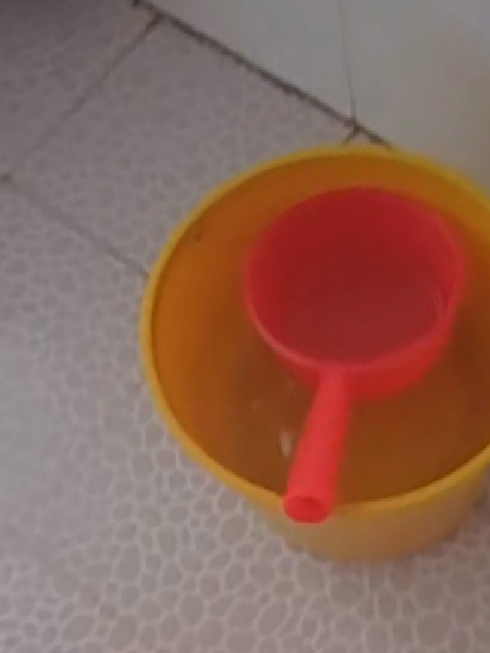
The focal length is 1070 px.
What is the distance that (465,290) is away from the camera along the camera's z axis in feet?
3.09

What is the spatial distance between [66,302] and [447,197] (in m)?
0.51

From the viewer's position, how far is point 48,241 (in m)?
1.30

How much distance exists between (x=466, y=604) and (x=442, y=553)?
55 mm

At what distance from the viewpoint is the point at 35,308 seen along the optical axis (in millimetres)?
1260

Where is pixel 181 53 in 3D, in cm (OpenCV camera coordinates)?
(-8.0, -35.0, 139.1)

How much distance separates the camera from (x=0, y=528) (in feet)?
3.78

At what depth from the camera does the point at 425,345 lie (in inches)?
34.25

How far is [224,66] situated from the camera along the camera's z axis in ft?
4.47

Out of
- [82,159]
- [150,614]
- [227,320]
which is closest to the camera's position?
[227,320]

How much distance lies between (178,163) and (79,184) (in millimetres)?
125

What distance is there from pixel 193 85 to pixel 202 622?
670mm

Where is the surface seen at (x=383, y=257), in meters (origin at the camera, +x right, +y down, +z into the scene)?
(0.122, -0.061, 0.937)

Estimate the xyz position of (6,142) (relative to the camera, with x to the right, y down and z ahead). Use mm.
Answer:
(-302, -234, 1405)

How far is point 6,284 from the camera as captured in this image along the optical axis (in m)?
1.28

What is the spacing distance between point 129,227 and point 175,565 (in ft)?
1.34

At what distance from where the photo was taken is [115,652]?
1.07 meters

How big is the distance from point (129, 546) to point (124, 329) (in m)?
0.25

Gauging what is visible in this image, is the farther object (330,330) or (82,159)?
(82,159)

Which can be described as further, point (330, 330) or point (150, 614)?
point (150, 614)

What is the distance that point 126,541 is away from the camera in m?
1.11

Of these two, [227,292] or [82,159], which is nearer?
[227,292]

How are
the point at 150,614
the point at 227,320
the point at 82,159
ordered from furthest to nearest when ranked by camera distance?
the point at 82,159 > the point at 150,614 > the point at 227,320
